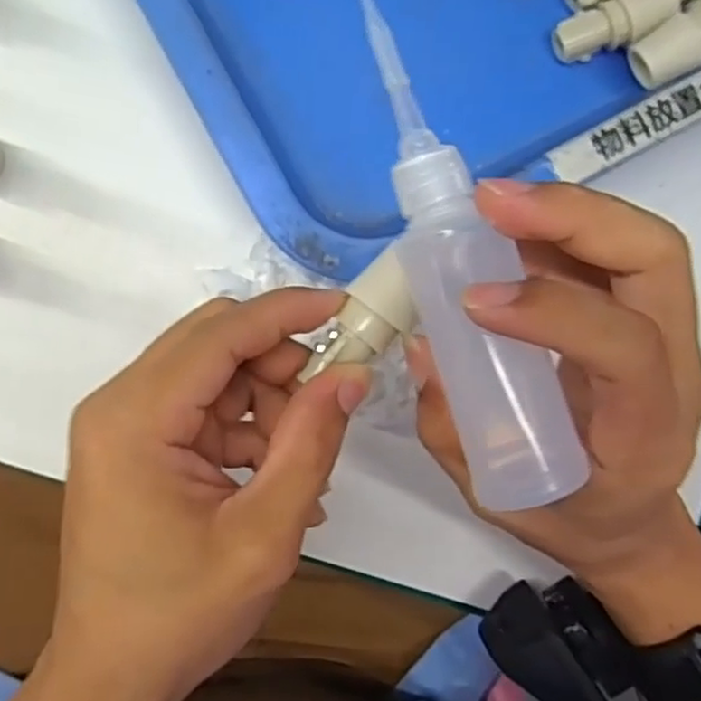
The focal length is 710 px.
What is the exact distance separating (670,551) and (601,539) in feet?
0.142

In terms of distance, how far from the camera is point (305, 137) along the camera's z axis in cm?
29.2

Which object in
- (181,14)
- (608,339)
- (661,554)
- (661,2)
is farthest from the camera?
(661,2)

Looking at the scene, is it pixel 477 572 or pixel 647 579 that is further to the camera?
pixel 477 572

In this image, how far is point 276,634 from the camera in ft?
1.619

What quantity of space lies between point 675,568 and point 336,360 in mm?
139

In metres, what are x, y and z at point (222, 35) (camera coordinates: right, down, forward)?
(-0.053, -0.132, 0.293)

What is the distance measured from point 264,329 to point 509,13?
0.671 ft

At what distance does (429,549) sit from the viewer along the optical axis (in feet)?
1.038

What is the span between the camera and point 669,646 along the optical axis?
0.252m

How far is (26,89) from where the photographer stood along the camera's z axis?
0.975 feet

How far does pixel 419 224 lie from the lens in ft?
0.614

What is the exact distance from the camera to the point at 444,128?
307 millimetres

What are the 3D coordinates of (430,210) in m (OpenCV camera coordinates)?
(0.021, -0.037, 0.185)

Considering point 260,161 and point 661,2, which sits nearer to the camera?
point 260,161

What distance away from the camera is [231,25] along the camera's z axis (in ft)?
0.962

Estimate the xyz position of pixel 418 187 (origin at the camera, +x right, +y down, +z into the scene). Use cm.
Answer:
(1.8, -4.3, 18.7)

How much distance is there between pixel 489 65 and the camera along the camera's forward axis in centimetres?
31.1

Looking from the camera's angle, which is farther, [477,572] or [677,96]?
[477,572]

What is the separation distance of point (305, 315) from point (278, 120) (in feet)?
0.402

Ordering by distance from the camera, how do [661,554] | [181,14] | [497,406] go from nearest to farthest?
[497,406] < [661,554] < [181,14]

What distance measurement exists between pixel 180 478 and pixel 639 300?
128 millimetres

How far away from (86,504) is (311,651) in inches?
13.67
